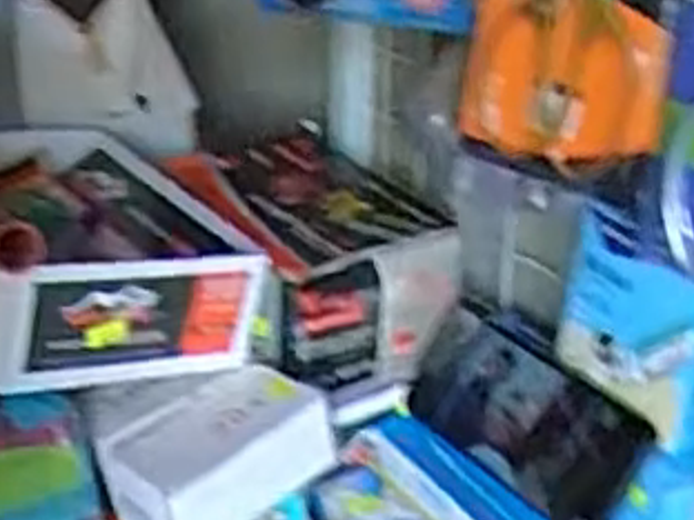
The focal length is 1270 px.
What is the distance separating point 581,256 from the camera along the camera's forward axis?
73.5 centimetres

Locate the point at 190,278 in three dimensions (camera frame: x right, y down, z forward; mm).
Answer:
(-84, 10, 673)

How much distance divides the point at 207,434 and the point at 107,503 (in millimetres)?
64

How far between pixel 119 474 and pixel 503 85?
296 millimetres

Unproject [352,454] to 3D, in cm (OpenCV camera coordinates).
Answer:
(0.3, 12.0, 79.4)

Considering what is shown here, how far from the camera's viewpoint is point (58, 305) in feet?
2.118

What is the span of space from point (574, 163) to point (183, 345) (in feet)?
0.766

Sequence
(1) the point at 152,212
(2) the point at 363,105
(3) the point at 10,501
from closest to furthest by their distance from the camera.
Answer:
1. (3) the point at 10,501
2. (1) the point at 152,212
3. (2) the point at 363,105

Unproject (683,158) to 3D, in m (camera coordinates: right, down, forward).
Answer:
(0.159, -0.048, 0.611)

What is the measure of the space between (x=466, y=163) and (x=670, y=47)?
0.157 metres

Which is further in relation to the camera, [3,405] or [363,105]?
[363,105]

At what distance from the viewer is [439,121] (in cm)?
76.7

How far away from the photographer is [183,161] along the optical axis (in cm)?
85.0

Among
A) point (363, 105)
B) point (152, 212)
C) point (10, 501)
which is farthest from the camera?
point (363, 105)

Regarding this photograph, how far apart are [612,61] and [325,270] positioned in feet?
0.668

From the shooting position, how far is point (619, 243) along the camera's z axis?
2.292 feet

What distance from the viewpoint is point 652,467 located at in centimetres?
67.8

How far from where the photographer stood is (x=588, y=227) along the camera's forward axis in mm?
723

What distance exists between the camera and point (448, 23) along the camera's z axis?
72.5cm

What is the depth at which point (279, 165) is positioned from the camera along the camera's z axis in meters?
0.887

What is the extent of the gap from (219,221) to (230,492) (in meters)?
0.176

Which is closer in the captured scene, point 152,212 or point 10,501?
point 10,501
